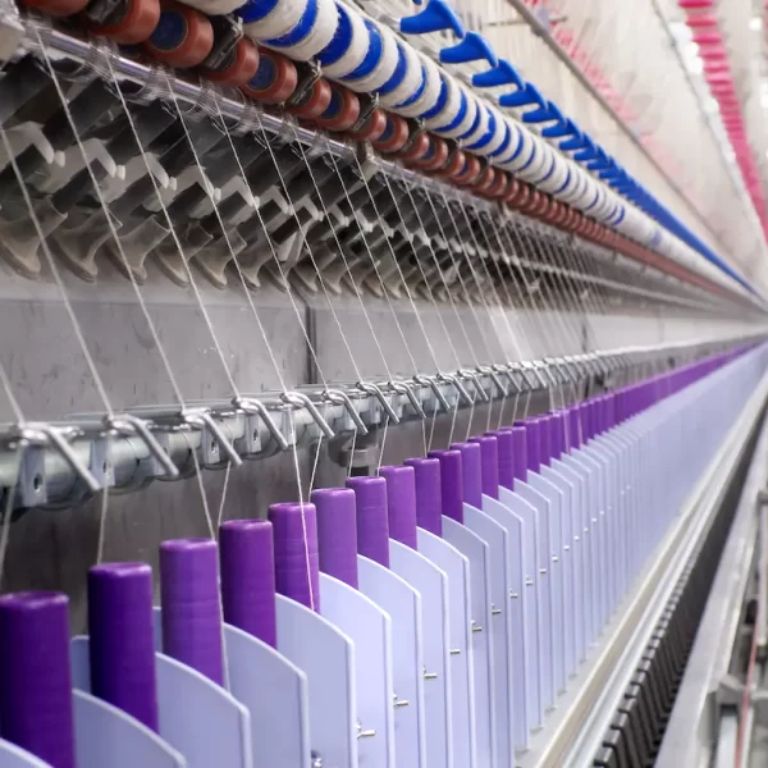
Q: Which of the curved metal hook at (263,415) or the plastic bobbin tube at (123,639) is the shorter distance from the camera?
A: the plastic bobbin tube
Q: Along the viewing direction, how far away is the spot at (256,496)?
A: 125.1 cm
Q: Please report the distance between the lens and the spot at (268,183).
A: 117.1 cm
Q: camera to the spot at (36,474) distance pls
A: 71.3 cm
